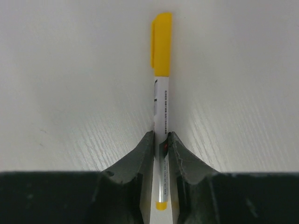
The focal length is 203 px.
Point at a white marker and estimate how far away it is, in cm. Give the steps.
Pixel: (162, 70)
Endpoints: (158, 209), (161, 13)
Size in pixels = √((161 − 158)² + (209 − 13)²) = 196 px
Physical size ≈ 14.2 cm
Distance from the camera = focal length × physical size / size in pixels = 203 × 14.2 / 196 = 14.7 cm
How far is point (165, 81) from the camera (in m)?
0.139
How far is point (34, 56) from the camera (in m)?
0.146
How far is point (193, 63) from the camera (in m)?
0.147
